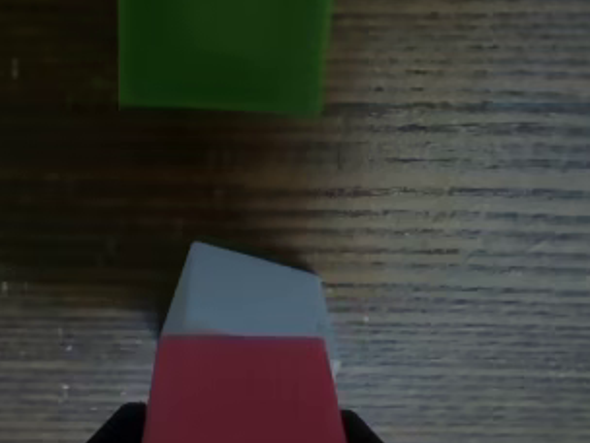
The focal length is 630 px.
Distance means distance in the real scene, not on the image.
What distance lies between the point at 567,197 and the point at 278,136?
55 mm

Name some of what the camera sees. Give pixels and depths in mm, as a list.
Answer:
- held cube (245, 412): 82 mm
- grey cube (249, 300): 109 mm

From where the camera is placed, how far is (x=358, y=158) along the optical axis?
113mm

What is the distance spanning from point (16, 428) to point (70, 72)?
3.15 inches

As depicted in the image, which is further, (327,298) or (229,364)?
(327,298)

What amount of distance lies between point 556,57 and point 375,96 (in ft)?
0.100

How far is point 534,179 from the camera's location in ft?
0.390

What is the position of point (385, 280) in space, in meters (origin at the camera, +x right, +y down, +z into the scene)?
(0.017, 0.011, 0.125)

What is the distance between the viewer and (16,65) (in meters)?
0.099

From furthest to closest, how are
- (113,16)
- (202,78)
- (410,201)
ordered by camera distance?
(410,201), (113,16), (202,78)

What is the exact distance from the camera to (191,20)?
73mm

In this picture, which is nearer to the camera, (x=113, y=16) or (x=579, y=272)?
(x=113, y=16)

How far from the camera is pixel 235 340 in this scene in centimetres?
9.4

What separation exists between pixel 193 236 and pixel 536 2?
0.070m

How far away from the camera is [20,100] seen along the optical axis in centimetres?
10.2

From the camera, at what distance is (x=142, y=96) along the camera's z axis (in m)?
0.077

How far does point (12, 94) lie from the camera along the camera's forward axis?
10.1 centimetres

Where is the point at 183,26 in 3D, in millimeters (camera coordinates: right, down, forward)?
(-13, -23, 74)
